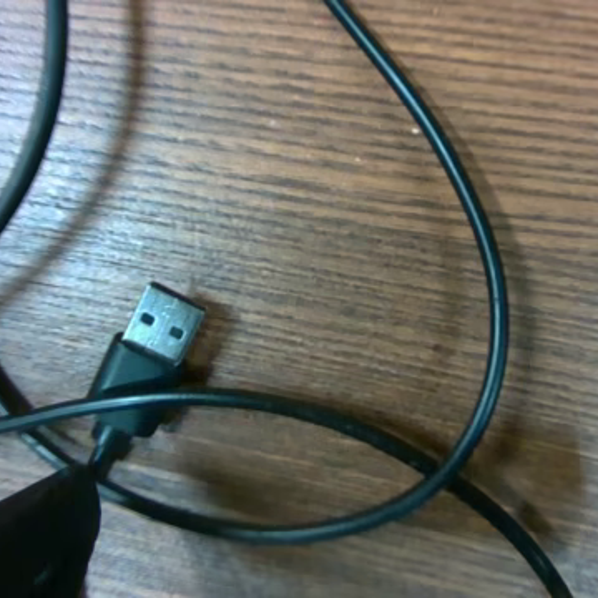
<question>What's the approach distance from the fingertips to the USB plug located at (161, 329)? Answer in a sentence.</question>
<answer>Moving straight along its axis, the tool tip reaches the level of the USB plug located at (161, 329) after 2.1 centimetres.</answer>
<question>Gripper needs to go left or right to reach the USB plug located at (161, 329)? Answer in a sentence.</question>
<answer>To center on the USB plug located at (161, 329), the arm must translate left.</answer>
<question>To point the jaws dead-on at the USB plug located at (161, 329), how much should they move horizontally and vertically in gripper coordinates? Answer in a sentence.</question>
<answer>The sideways and vertical offset from the gripper's axis to the USB plug located at (161, 329) is 3.9 centimetres to the left and 2.2 centimetres up.</answer>
